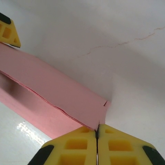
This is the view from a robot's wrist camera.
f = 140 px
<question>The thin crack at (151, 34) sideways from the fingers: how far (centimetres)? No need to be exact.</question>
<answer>9 to the right</answer>
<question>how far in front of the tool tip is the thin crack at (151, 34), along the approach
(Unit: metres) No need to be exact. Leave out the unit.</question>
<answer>0.16</answer>
